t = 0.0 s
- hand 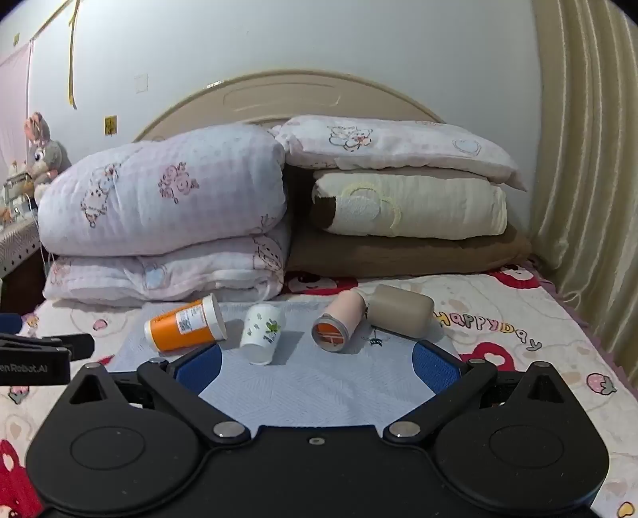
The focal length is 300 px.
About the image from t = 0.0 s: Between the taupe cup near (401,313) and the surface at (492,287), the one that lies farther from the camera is the surface at (492,287).
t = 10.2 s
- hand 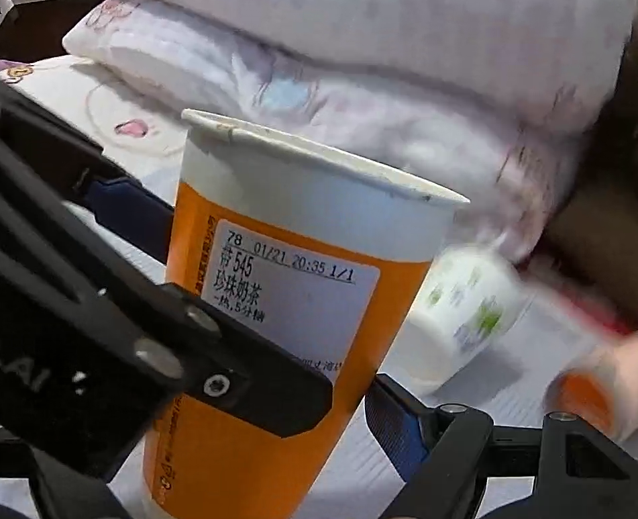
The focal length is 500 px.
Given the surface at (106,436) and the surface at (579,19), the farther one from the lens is the surface at (579,19).
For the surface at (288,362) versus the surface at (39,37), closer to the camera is the surface at (288,362).
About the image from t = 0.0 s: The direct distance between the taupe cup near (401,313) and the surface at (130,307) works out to five hundred ninety-seven millimetres.
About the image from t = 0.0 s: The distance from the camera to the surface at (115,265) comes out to five hundred fifty-nine millimetres.
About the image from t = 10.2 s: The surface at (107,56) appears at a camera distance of five hundred sixty-six millimetres.
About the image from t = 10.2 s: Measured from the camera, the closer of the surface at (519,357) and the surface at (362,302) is the surface at (362,302).
